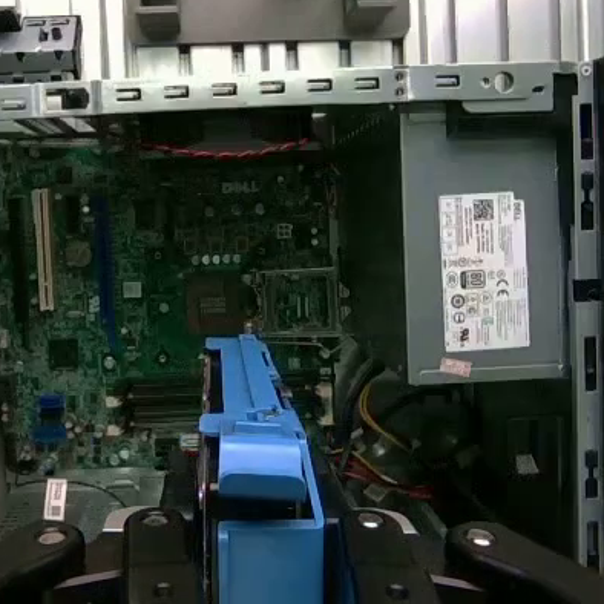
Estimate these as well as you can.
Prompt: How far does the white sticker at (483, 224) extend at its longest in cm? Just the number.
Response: 7.7

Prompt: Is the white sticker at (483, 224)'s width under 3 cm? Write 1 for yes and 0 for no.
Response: 0

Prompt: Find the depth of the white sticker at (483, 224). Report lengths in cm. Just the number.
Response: 29.7

